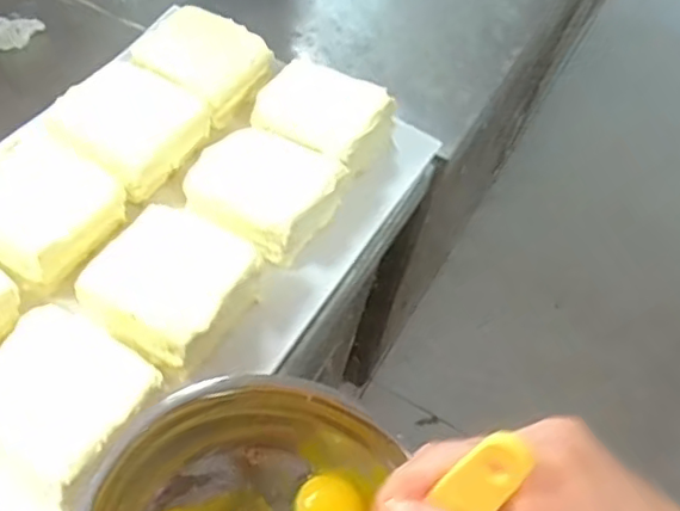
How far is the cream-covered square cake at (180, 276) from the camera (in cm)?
63.8
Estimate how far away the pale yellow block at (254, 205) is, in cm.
70.9
